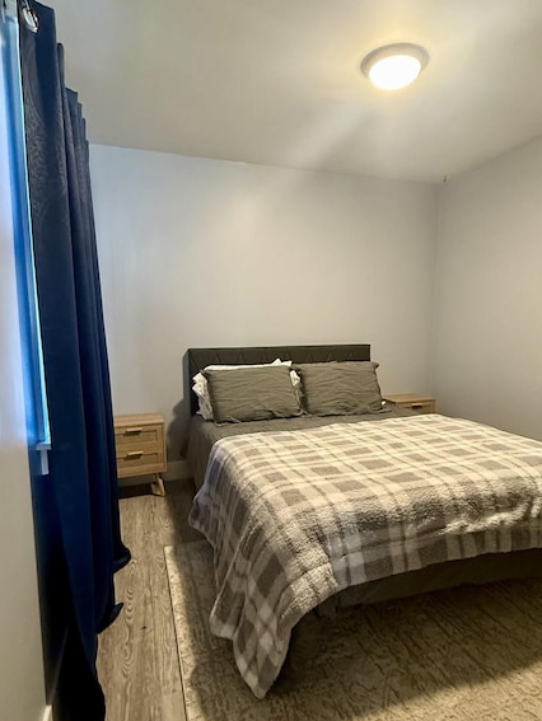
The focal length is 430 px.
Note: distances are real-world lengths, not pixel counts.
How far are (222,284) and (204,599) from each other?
231cm

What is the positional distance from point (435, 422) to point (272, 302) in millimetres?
1686

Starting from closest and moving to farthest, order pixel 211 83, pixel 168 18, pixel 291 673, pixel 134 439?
pixel 291 673, pixel 168 18, pixel 211 83, pixel 134 439

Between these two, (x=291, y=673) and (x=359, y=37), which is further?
(x=359, y=37)

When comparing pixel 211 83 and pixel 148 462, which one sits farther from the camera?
pixel 148 462

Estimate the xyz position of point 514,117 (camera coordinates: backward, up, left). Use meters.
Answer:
(-2.76, 1.54, -1.56)

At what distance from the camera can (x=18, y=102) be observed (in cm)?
141

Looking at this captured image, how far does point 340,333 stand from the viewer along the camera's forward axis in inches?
151

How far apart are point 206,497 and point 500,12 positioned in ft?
8.43

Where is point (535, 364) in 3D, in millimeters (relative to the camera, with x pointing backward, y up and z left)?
(-3036, -38, -1939)

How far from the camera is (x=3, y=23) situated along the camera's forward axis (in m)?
1.32

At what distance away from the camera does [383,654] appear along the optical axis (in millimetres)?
1544

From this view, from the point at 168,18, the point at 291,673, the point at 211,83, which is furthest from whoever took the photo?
the point at 211,83

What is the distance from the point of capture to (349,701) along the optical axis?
53.1 inches

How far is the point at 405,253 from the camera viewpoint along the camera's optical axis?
397cm

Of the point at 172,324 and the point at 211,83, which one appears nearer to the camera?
the point at 211,83

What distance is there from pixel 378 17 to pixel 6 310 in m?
1.90

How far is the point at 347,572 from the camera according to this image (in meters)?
1.37

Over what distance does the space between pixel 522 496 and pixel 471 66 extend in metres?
2.12

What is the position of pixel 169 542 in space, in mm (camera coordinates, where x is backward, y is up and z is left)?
(-2419, -1040, 564)

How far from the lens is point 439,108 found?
8.65 feet

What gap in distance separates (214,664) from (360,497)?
2.68 ft

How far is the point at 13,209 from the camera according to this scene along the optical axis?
1.31m
